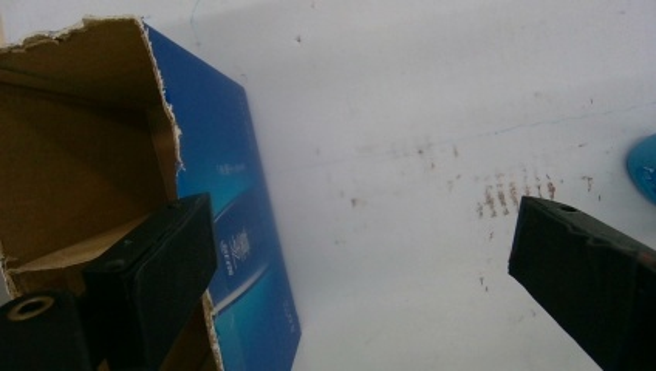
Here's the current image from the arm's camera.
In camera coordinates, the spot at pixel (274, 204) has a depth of 0.322 meters.
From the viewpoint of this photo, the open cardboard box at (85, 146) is 0.231 meters away.
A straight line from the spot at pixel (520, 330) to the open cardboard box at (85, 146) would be 0.405 meters long.
